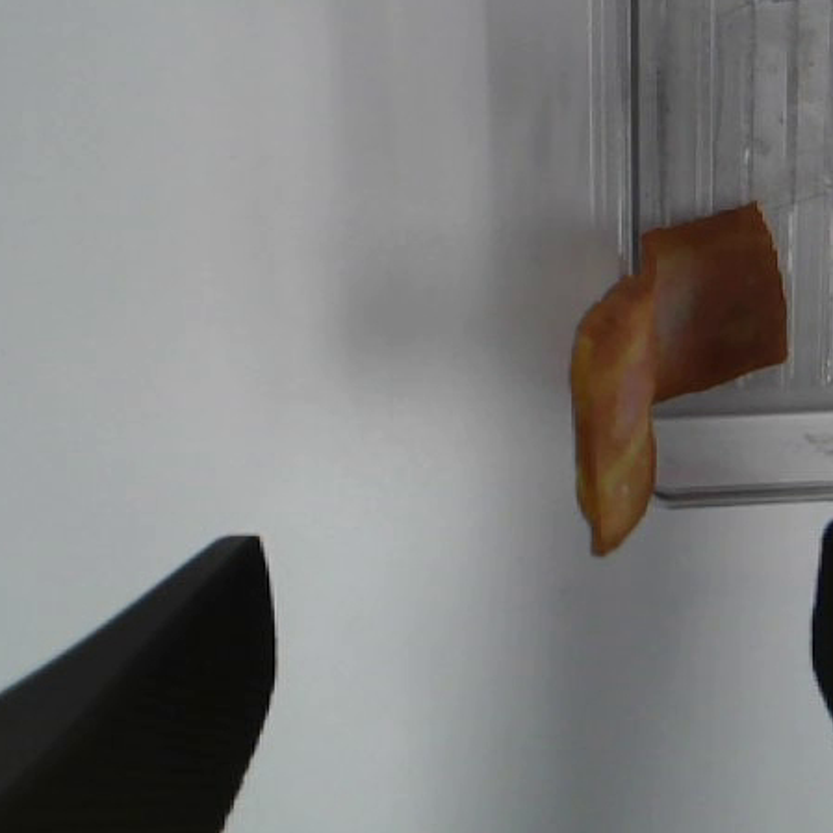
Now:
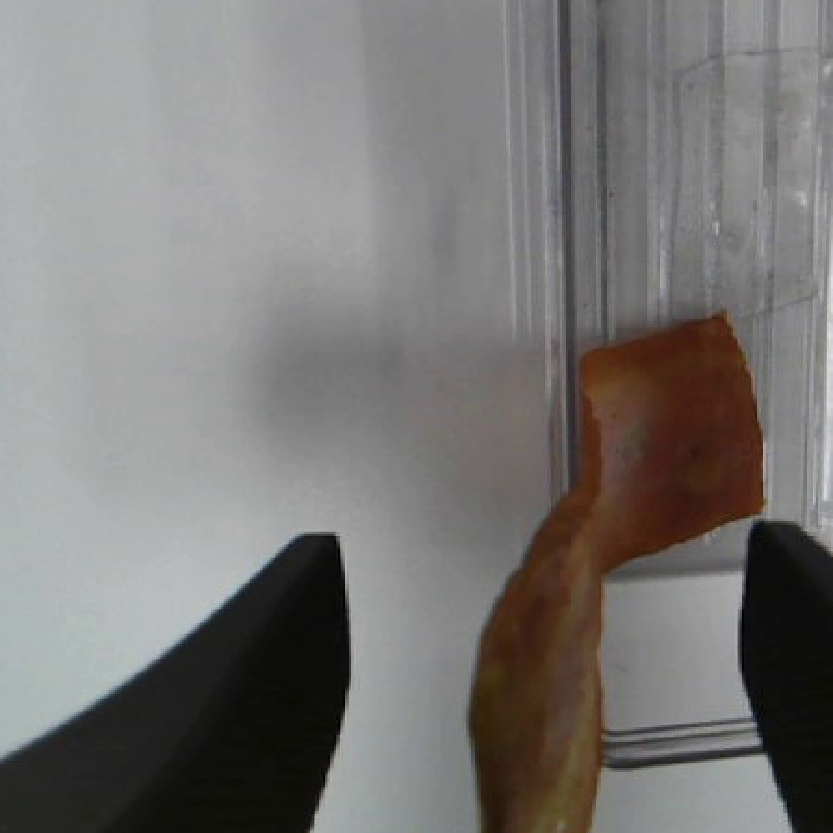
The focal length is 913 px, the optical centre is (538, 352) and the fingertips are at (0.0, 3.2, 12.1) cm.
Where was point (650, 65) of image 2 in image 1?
[698, 10]
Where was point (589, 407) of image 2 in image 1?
[649, 275]
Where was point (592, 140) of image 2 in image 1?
[654, 68]
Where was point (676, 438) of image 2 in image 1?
[717, 302]
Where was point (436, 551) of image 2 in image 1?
[531, 391]
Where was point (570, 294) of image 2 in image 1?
[636, 188]
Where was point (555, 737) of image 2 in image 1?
[623, 422]
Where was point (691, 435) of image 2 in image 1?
[729, 299]
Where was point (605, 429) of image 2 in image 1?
[662, 293]
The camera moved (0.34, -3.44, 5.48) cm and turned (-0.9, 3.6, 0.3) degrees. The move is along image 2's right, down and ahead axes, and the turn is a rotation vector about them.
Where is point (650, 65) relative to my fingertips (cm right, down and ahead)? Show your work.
Same point in image 1: (698, 10)
Lens distortion: small
With the camera's turn undone = (698, 10) rotated by (0.9, -3.6, -0.3) degrees = (638, -4)
Shift in y = -4 - 65 = -69 px
Pixels from centre = -4 - 352 = -356 px
Depth = (focal length * move down - pixels from centre * move ahead) / shift = (913 * (-3.44) - (-356) * 5.48) / (-69) = (-3140.72 - (-1950.88)) / (-69) = -1189.84 / (-69) = 17.2 cm
Right of the camera = (x - centre x) * depth / focal length = (650 - 538) * 17.2 / 913 = 2.1 cm
Down from the camera = (y - centre y) * depth / focal length = (65 - 352) * 17.2 / 913 = -5.4 cm
Offset = (right, down, depth) - fingertips = (2.1, -5.4, 17.2) - (0.0, 3.2, 12.1) = (2.1, -8.6, 5.1) cm
Between the fingers? no
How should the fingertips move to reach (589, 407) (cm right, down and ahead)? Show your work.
Same point in image 1: (649, 275)
Lens distortion: small
With the camera's turn undone = (649, 275) rotated by (0.9, -3.6, -0.3) degrees = (591, 261)
Shift in y = 261 - 407 = -146 px
Pixels from centre = 261 - 352 = -91 px
Depth = (focal length * move down - pixels from centre * move ahead) / shift = (913 * (-3.44) - (-91) * 5.48) / (-146) = (-3140.72 - (-498.68)) / (-146) = -2642.04 / (-146) = 18.1 cm
Right of the camera = (x - centre x) * depth / focal length = (589 - 538) * 18.1 / 913 = 1.0 cm
Down from the camera = (y - centre y) * depth / focal length = (407 - 352) * 18.1 / 913 = 1.1 cm
Offset = (right, down, depth) - fingertips = (1.0, 1.1, 18.1) - (0.0, 3.2, 12.1) = (1.0, -2.1, 6.0) cm
Between the fingers? no
